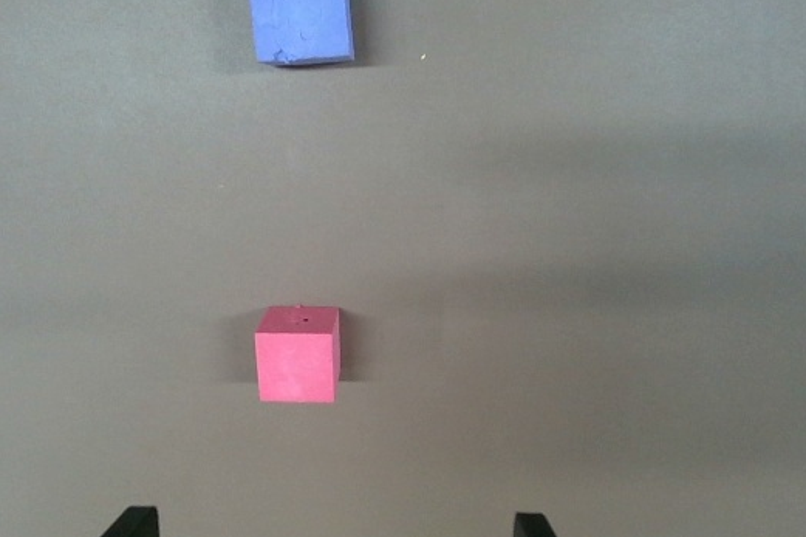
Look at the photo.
Find the true width of the pinkish-red cube at 297,356.
6.6 cm.
Find the depth of the pinkish-red cube at 297,356.
46.2 cm.
Let me know the depth of the purple cube at 297,11.
37.7 cm.
